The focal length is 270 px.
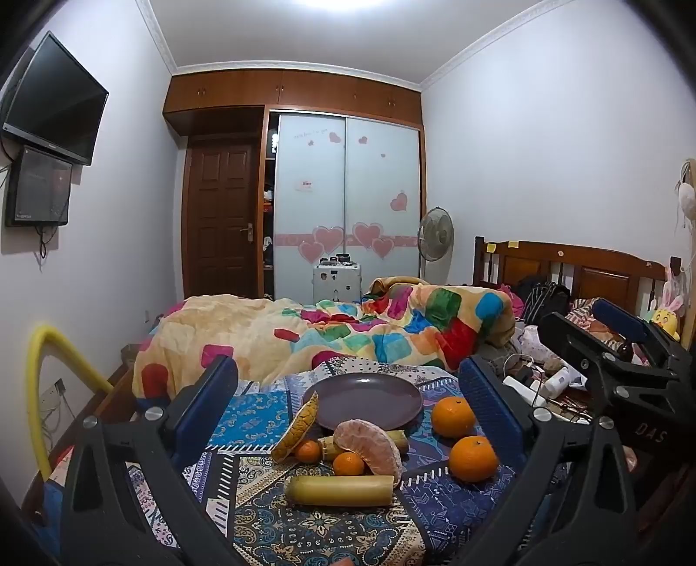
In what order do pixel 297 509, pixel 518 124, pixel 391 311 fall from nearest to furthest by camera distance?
pixel 297 509 → pixel 391 311 → pixel 518 124

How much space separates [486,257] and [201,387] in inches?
75.84

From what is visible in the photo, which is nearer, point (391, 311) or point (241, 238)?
point (391, 311)

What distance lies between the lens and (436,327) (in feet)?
2.965

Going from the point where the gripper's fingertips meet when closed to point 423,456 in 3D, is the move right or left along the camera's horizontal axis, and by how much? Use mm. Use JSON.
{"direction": "right", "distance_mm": 96}

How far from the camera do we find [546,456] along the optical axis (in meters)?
0.044

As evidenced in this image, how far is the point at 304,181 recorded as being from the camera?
2143 millimetres

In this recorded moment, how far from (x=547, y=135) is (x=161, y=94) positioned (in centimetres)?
292.7

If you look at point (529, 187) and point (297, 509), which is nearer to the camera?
point (297, 509)

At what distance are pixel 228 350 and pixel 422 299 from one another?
0.705 m

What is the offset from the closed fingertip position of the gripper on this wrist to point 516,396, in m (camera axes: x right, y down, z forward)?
(0.060, 0.007, -0.055)

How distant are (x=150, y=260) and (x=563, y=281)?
9.656ft

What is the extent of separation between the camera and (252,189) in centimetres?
253.1

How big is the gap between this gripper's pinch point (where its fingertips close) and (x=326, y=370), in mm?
502

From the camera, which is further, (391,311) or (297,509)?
(391,311)

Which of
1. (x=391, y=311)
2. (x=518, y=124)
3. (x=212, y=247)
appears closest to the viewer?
(x=391, y=311)

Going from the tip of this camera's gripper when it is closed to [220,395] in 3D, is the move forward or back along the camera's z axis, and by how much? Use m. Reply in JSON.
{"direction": "back", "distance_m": 0.036}

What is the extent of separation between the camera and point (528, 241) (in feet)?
4.393

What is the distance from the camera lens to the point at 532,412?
0.211ft

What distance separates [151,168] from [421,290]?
2.272m

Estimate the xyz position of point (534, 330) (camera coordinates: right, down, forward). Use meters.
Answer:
(0.761, 0.204, 0.894)

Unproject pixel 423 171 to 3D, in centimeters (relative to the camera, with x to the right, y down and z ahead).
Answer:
(72.0, -106.4, 238.4)

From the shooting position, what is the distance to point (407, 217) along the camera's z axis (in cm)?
242.3

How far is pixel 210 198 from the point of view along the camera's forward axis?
242.5 centimetres

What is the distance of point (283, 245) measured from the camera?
85.44 inches

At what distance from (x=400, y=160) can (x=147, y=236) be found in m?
2.364

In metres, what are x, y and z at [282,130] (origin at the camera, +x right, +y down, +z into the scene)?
(-0.577, -1.307, 2.019)
